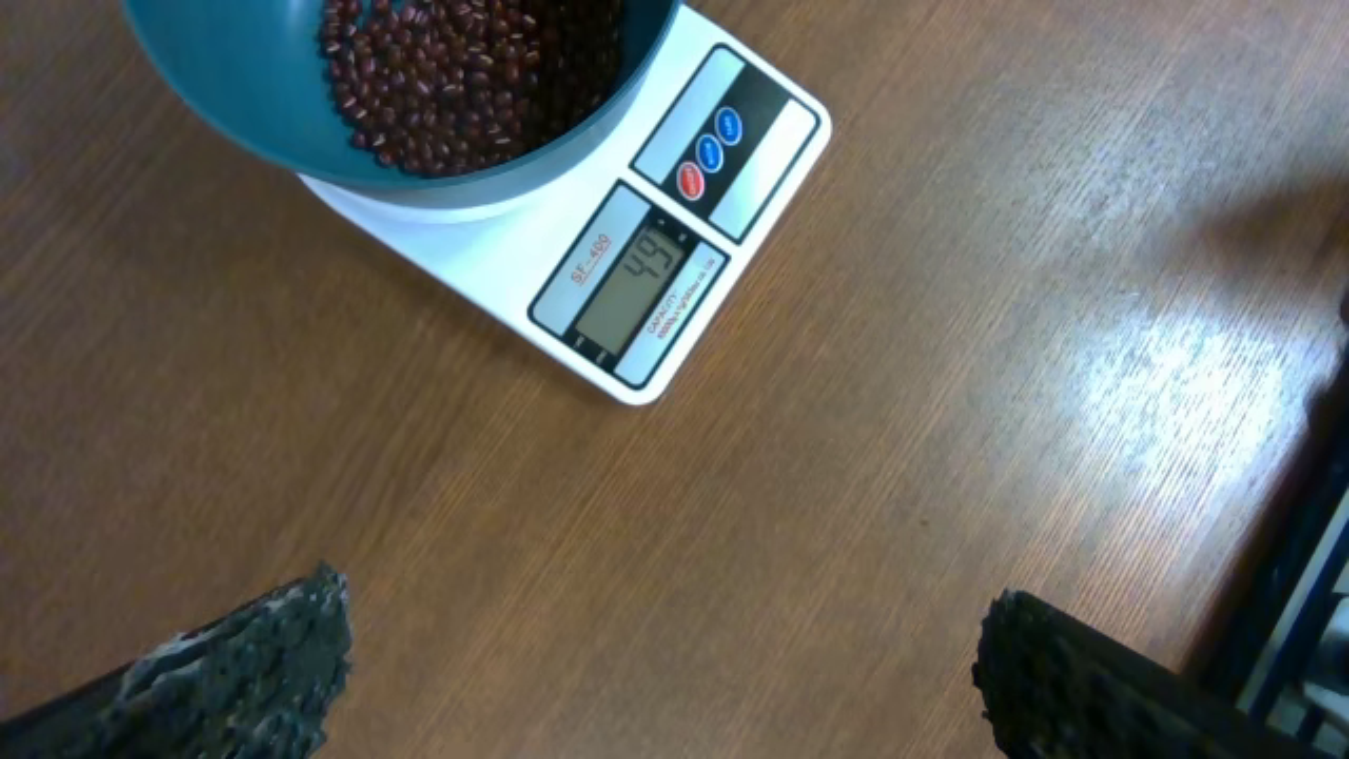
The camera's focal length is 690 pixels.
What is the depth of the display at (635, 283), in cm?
28.3
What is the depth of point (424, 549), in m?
0.280
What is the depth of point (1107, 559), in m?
0.294
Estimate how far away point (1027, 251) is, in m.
0.307
